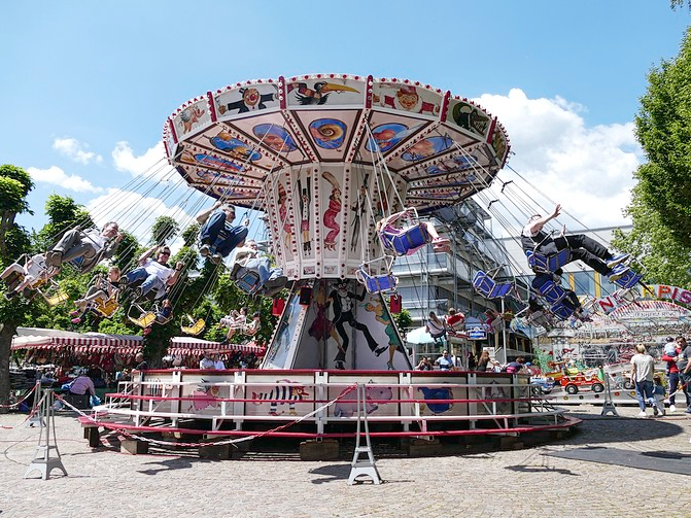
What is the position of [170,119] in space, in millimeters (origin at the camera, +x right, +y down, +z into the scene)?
(-4262, -3387, 13671)

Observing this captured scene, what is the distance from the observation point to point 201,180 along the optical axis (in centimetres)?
1696

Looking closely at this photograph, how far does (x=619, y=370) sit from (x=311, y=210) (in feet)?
73.7

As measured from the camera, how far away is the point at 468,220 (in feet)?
79.1

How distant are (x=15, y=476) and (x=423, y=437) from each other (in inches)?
256

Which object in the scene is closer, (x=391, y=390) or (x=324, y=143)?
(x=391, y=390)

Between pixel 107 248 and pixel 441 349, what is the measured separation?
30.5m

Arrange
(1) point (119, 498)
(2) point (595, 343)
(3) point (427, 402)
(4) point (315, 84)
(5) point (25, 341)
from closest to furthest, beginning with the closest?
(1) point (119, 498)
(3) point (427, 402)
(4) point (315, 84)
(5) point (25, 341)
(2) point (595, 343)

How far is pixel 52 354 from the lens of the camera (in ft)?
85.3

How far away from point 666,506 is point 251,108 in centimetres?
1003

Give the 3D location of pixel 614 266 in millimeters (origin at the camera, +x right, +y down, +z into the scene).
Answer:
(5172, 137, 10887)

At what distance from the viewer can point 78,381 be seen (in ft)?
66.5

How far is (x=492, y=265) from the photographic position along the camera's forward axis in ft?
121

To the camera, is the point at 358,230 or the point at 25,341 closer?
the point at 358,230

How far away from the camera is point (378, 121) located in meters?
12.5

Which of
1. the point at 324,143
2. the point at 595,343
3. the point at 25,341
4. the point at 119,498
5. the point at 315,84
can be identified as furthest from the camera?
the point at 595,343

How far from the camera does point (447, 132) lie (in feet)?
43.4

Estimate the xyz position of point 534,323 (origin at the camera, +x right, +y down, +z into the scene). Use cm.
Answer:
(497, 170, 1481)

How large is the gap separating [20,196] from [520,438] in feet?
60.5

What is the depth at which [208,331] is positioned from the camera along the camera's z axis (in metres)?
36.2

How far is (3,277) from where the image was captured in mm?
11276

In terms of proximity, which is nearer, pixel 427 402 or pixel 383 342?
pixel 427 402

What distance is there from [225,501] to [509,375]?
274 inches
